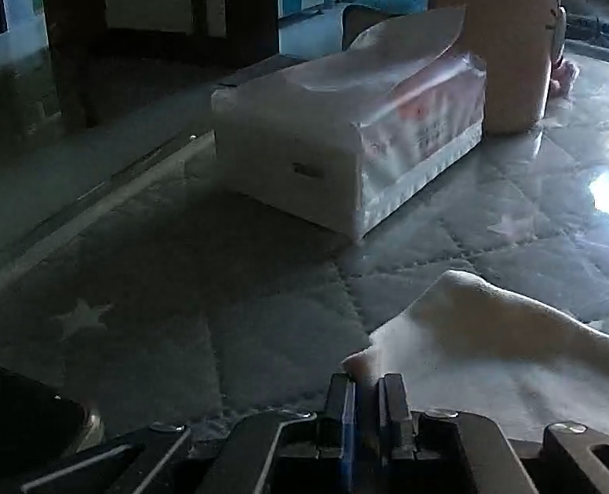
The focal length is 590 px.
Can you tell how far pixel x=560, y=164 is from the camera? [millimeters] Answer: 304 millimeters
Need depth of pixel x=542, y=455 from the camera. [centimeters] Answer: 8.8 centimeters
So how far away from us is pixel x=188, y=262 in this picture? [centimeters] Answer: 24.1 centimeters
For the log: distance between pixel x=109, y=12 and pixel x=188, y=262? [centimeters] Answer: 300.5 centimeters
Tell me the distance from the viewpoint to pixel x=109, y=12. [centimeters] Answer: 278.8 centimeters
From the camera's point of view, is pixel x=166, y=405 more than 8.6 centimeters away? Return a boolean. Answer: true
